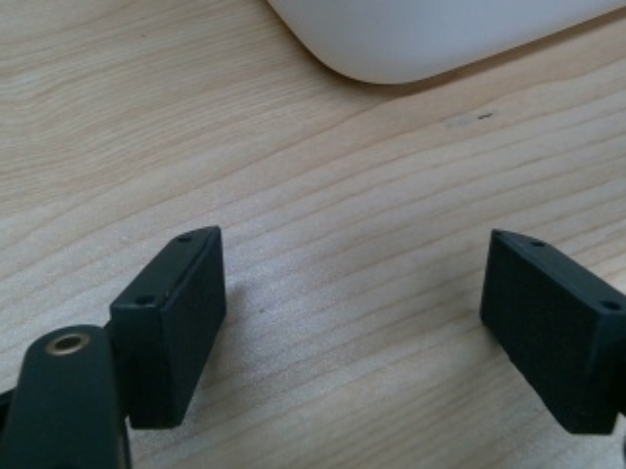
**Can you tell how far pixel (413, 446) is from the camera in millimetres? Digits only.**
92

**Can you tell how far pixel (533, 231) is from the camera in millimetres? Digits only.**
118

**Can you tell how far pixel (325, 184) is from the camera in millimetres? Digits only.**
126

**Can you tell how far pixel (362, 141) is from the camera in millimetres? Digits only.**
134

**Can you tell how far pixel (96, 42) is from the camera in millimetres? Digits only.**
156

**Can you tell how far pixel (562, 440) is from the camera in millimetres? Digits only.**
92

**distance camera pixel (223, 73)
Use millimetres. Digits only.**
149

